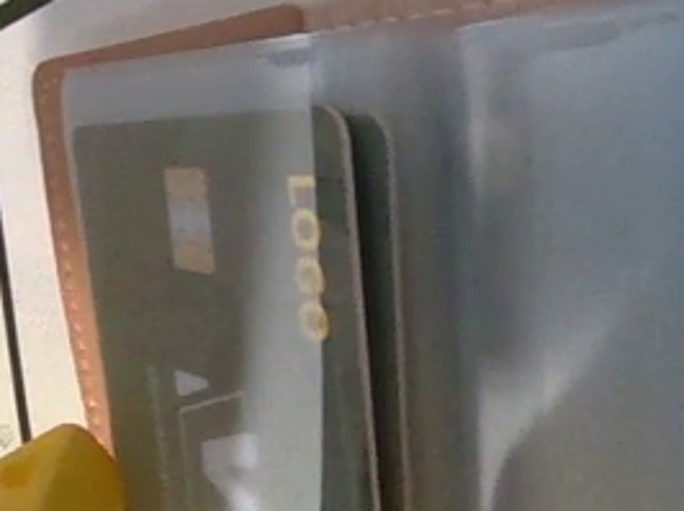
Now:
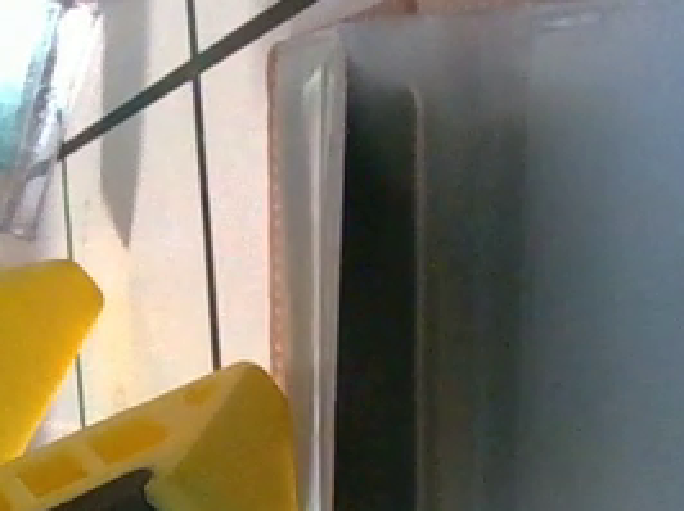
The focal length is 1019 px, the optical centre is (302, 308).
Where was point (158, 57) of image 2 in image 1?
out of view
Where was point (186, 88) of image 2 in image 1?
out of view
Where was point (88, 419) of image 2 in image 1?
out of view
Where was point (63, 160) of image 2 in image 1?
out of view
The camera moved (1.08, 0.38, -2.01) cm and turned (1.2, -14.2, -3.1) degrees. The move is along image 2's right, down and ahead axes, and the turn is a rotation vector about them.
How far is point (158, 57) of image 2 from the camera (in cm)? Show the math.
Match in image 1: out of view, so can't triangulate
Depth by eye ≈ 21.9 cm
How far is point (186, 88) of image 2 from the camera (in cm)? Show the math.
Match in image 1: out of view, so can't triangulate
Depth by eye ≈ 20.7 cm
